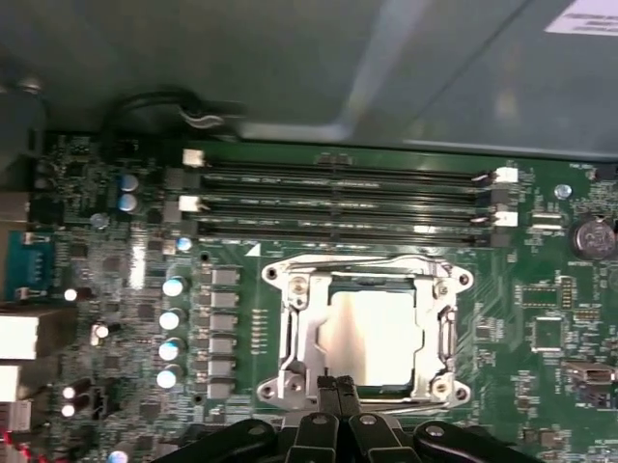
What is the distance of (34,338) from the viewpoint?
0.483ft

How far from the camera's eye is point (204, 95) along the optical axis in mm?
148

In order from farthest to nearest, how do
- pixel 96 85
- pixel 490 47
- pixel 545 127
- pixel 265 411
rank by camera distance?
pixel 265 411 → pixel 545 127 → pixel 96 85 → pixel 490 47

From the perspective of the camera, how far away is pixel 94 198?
17.9 centimetres

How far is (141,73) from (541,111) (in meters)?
0.145

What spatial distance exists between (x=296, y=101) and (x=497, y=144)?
0.101m

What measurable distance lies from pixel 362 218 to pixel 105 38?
0.124 m

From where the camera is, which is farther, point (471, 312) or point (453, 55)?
point (471, 312)

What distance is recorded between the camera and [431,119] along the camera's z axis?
15.5cm

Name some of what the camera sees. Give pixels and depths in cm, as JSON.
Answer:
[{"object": "dull silver-grey cpu", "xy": [372, 333], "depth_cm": 17.7}, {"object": "thin silver cpu cover", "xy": [300, 333], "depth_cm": 17.7}, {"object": "green motherboard", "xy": [541, 290], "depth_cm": 19.2}]

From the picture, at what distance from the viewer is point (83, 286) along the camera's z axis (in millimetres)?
174

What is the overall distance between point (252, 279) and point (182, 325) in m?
0.039

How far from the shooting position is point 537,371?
19.0cm

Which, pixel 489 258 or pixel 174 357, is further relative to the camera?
pixel 489 258

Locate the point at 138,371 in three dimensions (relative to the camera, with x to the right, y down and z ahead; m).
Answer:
(-0.079, 0.063, 0.177)

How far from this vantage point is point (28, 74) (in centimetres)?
12.5

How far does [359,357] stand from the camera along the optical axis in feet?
0.578

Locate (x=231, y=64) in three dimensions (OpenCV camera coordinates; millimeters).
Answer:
(-25, -56, 124)
